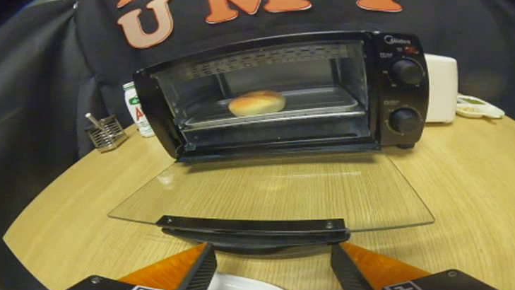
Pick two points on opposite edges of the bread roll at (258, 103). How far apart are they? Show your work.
True size ≈ 8.3 cm
Edge pixels: (227, 107), (285, 100)
Apparent size = sqrt((285 - 227)^2 + (107 - 100)^2) = 58 px
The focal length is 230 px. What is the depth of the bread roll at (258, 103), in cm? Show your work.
Distance from the camera = focal length * true size / apparent size = 230 * 8.3 / 58 = 32.9 cm
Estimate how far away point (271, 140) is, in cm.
30.9
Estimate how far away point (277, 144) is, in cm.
29.9
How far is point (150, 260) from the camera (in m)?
0.205
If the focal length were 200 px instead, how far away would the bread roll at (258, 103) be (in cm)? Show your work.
Distance from the camera = focal length * true size / apparent size = 200 * 8.3 / 58 = 28.6 cm
